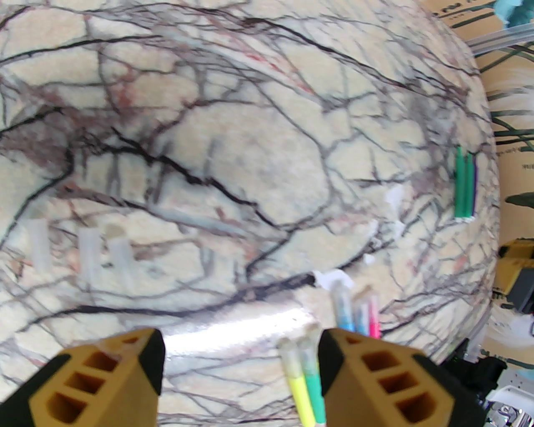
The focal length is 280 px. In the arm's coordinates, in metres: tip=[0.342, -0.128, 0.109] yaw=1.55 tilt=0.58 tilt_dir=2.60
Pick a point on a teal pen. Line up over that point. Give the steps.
Teal pen: pixel (308, 350)
Going straight down, the gripper lands at: (182, 274)
Error right in the picture ≈ 0.104 m
Error up in the picture ≈ -0.079 m
Picture right, in the arm's axes = (cos(yaw), sin(yaw)) = (cos(1.55), sin(1.55)) = (0.021, 1.000)
Picture up, in the arm's axes = (-sin(yaw), cos(yaw)) = (-1.000, 0.021)
Move = error right · picture right + error up · picture up = 0.104 · (0.021, 1.000) + (-0.079) · (-1.000, 0.021) = (0.081, 0.102) m
Goal = tip + move = (0.342, -0.128) + (0.081, 0.102) = (0.423, -0.026) m
Length of the move = √(0.081² + 0.102²) = 0.130 m
Already lined up (within 0.02 m)? 0.130 ≥ 0.02, so no
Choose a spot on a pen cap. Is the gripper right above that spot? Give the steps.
Pen cap: pixel (288, 349)
Going straight down, the gripper lands at: (182, 274)
Error right in the picture ≈ 0.086 m
Error up in the picture ≈ -0.074 m
Picture right, in the arm's axes = (cos(yaw), sin(yaw)) = (cos(1.55), sin(1.55)) = (0.021, 1.000)
Picture up, in the arm's axes = (-sin(yaw), cos(yaw)) = (-1.000, 0.021)
Move = error right · picture right + error up · picture up = 0.086 · (0.021, 1.000) + (-0.074) · (-1.000, 0.021) = (0.076, 0.084) m
Goal = tip + move = (0.342, -0.128) + (0.076, 0.084) = (0.418, -0.044) m
Length of the move = √(0.076² + 0.084²) = 0.113 m
Lined up (within 0.02 m)? 0.113 ≥ 0.02, so no
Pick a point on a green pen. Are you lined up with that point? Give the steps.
Green pen: pixel (460, 162)
Going straight down, the gripper lands at: (182, 274)
Error right in the picture ≈ 0.398 m
Error up in the picture ≈ 0.116 m
Picture right, in the arm's axes = (cos(yaw), sin(yaw)) = (cos(1.55), sin(1.55)) = (0.021, 1.000)
Picture up, in the arm's axes = (-sin(yaw), cos(yaw)) = (-1.000, 0.021)
Move = error right · picture right + error up · picture up = 0.398 · (0.021, 1.000) + 0.116 · (-1.000, 0.021) = (-0.108, 0.400) m
Goal = tip + move = (0.342, -0.128) + (-0.108, 0.400) = (0.234, 0.272) m
Length of the move = √((-0.108)² + 0.400²) = 0.414 m
Lined up (within 0.02 m)? 0.414 ≥ 0.02, so no
